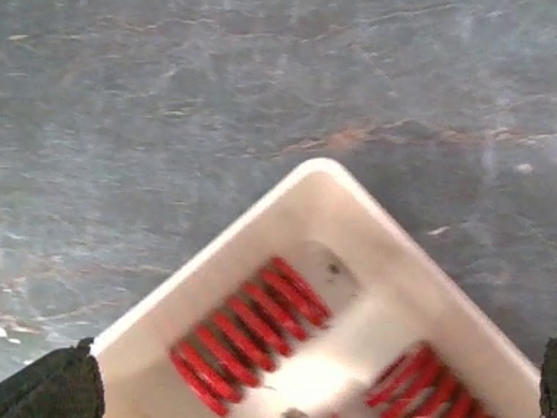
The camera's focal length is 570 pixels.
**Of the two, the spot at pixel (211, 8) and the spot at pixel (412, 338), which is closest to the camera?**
spot at pixel (412, 338)

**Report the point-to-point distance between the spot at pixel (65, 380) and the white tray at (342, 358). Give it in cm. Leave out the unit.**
14.3

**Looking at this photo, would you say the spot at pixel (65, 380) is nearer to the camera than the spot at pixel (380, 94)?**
yes

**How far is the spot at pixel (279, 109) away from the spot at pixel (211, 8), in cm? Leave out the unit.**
5.8

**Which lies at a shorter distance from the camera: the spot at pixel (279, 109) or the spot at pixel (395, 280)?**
spot at pixel (395, 280)

